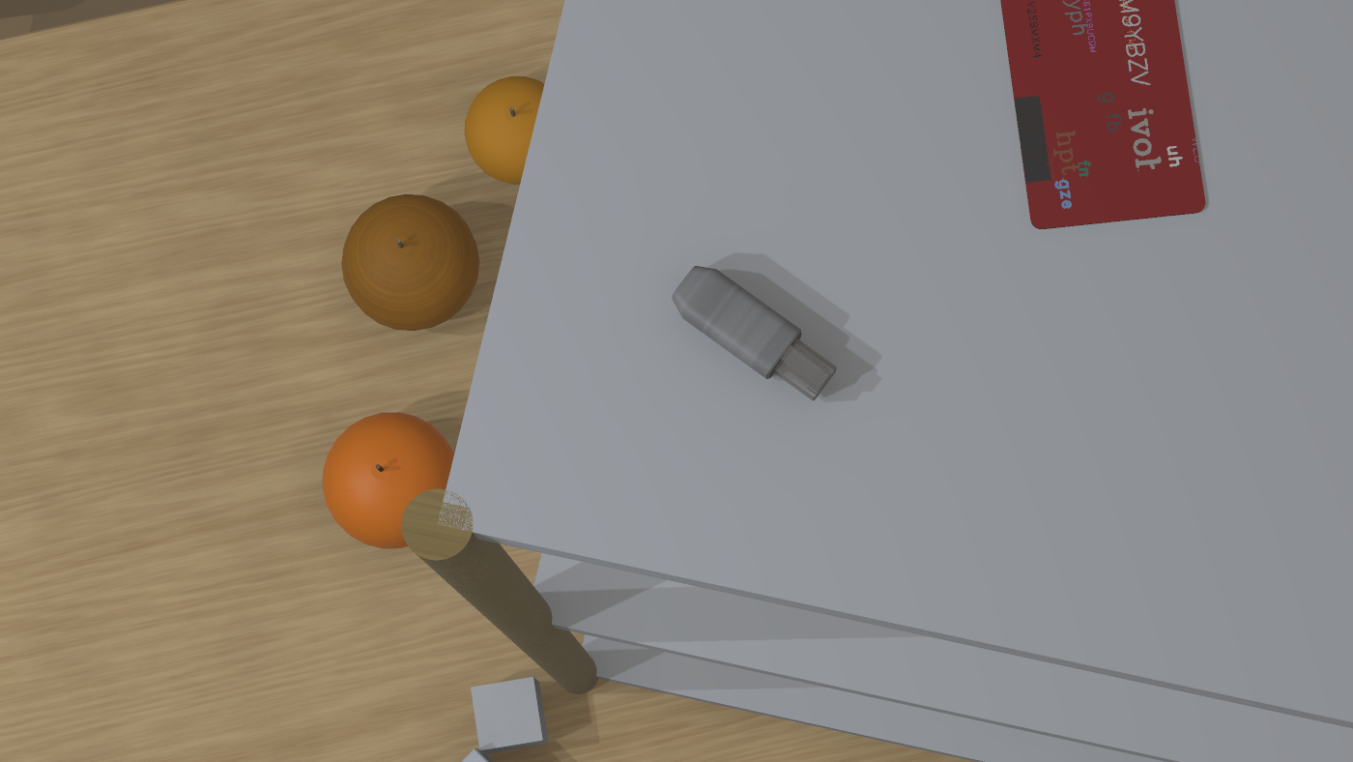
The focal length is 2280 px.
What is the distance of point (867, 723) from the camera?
3.983 feet

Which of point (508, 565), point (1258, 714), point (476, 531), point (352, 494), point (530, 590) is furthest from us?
point (352, 494)

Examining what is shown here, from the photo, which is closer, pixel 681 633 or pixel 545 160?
pixel 545 160

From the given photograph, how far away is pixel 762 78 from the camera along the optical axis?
0.717 metres

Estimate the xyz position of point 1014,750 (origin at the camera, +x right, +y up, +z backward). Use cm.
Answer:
(17.9, -19.6, -120.9)

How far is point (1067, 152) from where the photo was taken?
70.8 centimetres

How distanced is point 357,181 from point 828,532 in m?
0.676

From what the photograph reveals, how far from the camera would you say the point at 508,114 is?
124.9cm

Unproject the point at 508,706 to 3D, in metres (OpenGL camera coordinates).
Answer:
(-0.089, -0.172, -1.205)

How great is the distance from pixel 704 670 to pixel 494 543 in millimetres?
491

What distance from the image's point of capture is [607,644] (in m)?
1.228

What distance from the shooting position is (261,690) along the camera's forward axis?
124.5 cm

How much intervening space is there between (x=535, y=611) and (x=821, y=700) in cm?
35.8

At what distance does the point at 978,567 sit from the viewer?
683 mm

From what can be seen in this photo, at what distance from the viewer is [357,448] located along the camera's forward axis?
1.205 metres

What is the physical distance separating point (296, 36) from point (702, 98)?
65.7 centimetres

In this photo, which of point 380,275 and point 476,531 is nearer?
point 476,531
